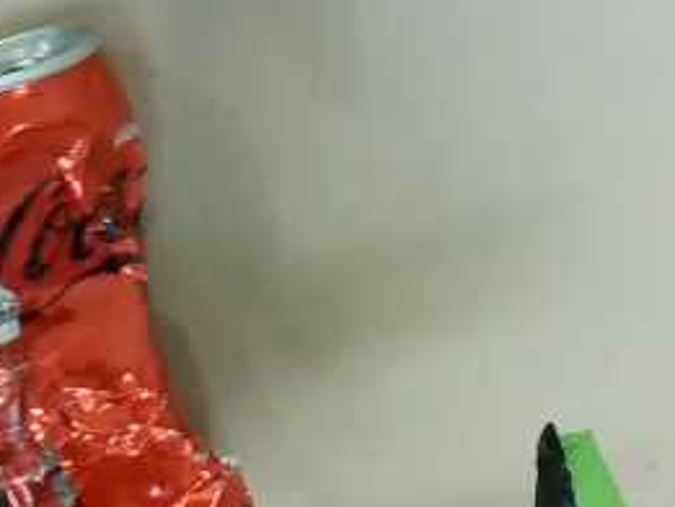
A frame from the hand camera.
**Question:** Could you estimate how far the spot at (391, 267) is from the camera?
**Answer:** 211 mm

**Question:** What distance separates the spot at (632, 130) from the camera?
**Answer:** 206 mm

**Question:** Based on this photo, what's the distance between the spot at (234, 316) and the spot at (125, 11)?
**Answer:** 72 mm

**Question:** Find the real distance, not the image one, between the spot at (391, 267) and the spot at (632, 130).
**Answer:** 63 mm

